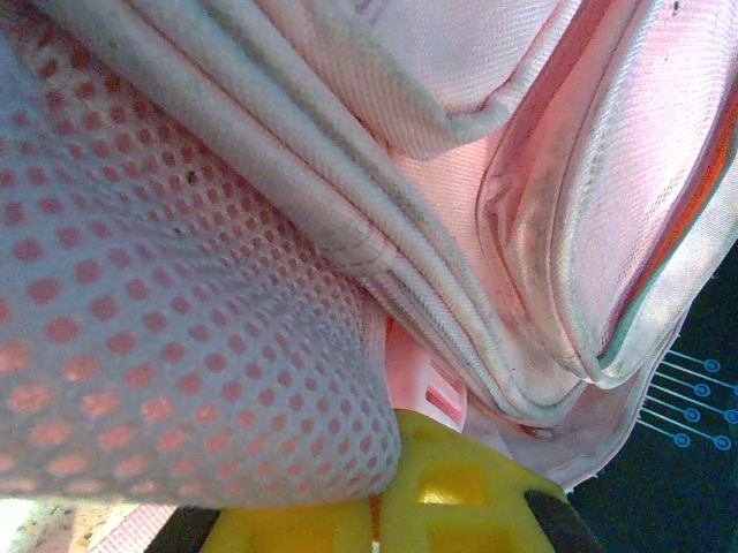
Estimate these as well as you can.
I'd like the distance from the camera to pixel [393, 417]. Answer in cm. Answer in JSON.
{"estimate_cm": 6.9}
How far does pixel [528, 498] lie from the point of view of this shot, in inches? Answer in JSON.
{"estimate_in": 2.4}
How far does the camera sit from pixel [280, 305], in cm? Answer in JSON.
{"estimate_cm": 6.3}
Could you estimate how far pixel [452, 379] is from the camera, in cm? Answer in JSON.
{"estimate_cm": 11.4}
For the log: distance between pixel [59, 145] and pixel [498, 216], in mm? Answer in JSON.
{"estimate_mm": 82}
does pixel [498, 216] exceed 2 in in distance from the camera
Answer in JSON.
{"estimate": true}
